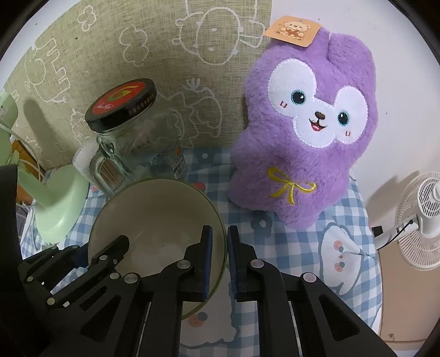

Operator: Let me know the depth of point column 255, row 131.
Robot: It's roughly 0.142 m from the lens.
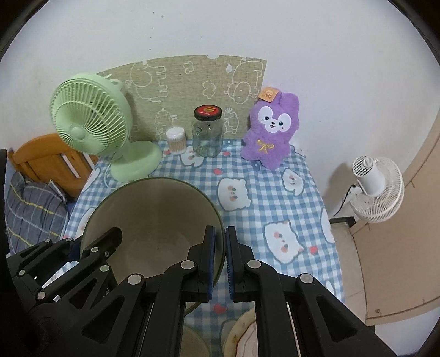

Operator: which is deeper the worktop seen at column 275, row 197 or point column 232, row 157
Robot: Point column 232, row 157 is deeper.
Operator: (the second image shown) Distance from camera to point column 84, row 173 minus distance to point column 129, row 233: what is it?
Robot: It's 0.456 m farther away.
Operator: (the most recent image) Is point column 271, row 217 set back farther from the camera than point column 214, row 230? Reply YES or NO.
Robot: YES
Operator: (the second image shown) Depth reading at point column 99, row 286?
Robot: It's roughly 0.064 m from the lens.
